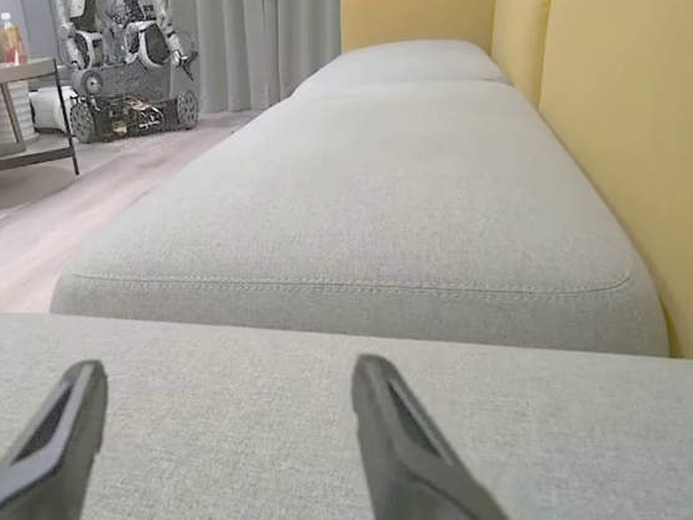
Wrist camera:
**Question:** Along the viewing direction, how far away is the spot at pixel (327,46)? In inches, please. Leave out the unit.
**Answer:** 142.4

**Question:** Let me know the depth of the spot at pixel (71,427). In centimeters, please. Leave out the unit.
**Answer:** 8.2

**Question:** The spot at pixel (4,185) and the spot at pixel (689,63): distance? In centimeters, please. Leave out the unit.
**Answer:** 242.8

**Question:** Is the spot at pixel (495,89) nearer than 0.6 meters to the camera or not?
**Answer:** No

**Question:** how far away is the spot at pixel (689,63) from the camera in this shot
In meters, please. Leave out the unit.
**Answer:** 0.588

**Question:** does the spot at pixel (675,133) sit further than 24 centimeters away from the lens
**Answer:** Yes

